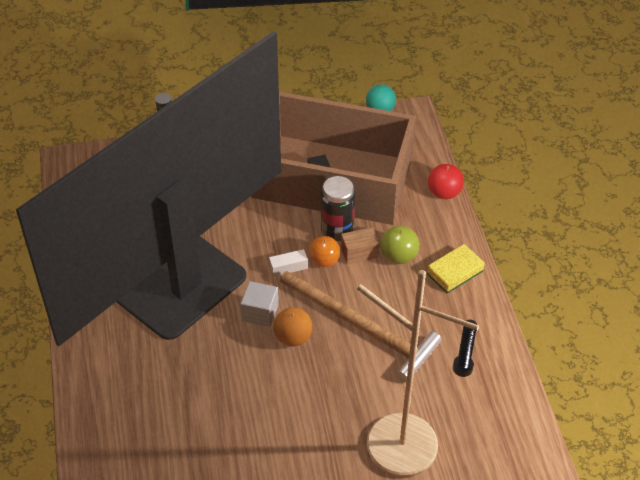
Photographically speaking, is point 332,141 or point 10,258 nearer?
point 332,141

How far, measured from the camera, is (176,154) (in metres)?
1.929

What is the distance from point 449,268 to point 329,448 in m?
0.446

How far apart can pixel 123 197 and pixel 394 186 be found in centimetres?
57.1

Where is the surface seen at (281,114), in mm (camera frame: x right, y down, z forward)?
(-82, -267, 2393)

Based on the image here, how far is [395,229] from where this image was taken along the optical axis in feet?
7.162

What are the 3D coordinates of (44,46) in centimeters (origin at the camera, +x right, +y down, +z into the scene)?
(-96.1, -67.5, 392.9)

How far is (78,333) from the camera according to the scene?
2.102m

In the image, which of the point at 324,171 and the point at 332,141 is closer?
the point at 324,171

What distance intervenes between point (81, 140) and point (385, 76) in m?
1.039

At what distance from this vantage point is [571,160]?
3577 mm

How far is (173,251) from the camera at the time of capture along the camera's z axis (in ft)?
6.675

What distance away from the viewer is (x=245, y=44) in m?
3.941

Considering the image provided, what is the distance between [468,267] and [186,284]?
54.1 cm

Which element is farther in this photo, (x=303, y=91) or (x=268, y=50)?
(x=303, y=91)

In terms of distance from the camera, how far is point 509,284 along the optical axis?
127.93 inches

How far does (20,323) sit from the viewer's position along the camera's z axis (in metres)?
3.151

